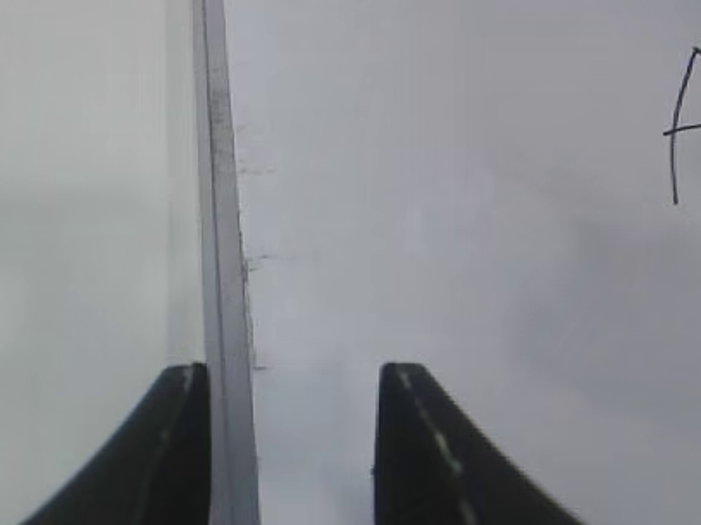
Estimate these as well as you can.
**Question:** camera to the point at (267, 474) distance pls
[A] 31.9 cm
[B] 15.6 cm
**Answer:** A

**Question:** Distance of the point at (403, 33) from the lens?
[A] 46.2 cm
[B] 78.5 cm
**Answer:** A

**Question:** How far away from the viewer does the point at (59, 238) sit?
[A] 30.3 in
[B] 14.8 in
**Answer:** B

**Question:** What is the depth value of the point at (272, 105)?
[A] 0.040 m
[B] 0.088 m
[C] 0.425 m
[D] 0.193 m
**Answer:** C

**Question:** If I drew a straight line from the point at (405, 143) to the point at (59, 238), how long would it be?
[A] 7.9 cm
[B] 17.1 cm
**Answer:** B

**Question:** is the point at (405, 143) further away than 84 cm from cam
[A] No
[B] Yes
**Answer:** A

